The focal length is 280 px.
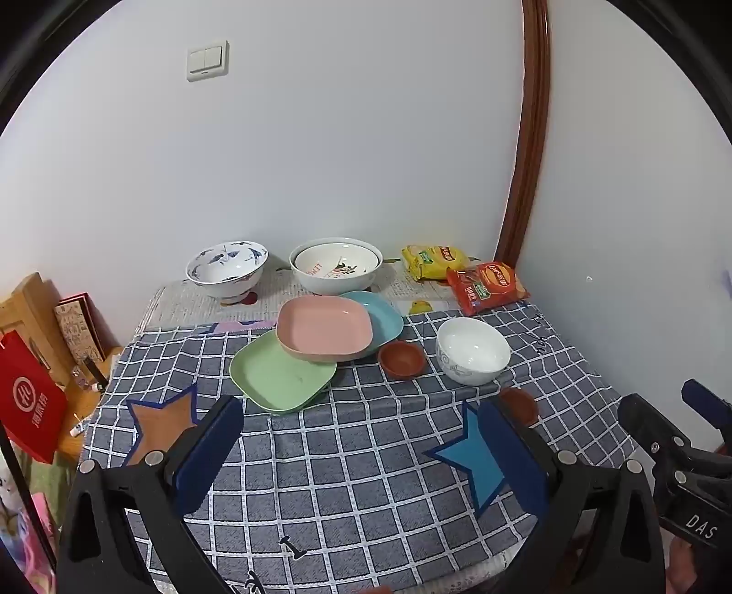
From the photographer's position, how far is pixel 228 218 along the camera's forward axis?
1.878 ft

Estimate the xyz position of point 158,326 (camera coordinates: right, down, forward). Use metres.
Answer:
(-0.422, 0.017, 0.475)

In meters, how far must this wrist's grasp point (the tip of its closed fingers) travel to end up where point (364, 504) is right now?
0.226

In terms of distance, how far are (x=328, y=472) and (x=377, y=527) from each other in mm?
89

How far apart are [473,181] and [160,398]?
847mm

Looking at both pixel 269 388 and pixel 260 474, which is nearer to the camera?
pixel 260 474

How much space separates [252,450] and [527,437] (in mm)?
325

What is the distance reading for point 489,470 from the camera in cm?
30.1

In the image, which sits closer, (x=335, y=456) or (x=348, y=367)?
(x=335, y=456)

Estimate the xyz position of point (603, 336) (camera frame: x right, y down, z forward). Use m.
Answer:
(0.587, 0.044, 0.496)

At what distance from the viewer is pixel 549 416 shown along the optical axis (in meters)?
0.360

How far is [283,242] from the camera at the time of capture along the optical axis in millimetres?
646

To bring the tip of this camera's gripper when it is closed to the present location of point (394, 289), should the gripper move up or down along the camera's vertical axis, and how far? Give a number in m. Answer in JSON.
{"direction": "up", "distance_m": 0.099}

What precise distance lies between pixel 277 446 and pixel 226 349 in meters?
0.201

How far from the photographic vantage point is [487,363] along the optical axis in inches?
16.84

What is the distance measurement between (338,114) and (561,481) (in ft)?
2.196

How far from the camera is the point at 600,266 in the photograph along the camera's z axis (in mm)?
484

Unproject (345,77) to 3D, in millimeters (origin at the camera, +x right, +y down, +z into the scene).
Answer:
(-37, -520, 442)

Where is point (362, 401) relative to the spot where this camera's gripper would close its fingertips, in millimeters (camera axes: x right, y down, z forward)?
(0, 79, 243)

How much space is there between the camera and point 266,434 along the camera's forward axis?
0.319 meters

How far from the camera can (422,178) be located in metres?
0.633

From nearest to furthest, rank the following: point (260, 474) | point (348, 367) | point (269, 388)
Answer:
1. point (260, 474)
2. point (269, 388)
3. point (348, 367)

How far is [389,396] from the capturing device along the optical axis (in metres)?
0.382

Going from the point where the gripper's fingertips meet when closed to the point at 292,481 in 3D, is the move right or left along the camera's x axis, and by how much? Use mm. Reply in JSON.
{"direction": "left", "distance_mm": 82}

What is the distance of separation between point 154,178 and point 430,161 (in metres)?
0.666

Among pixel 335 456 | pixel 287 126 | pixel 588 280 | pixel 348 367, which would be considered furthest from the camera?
pixel 588 280

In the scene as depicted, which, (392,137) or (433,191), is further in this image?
(433,191)
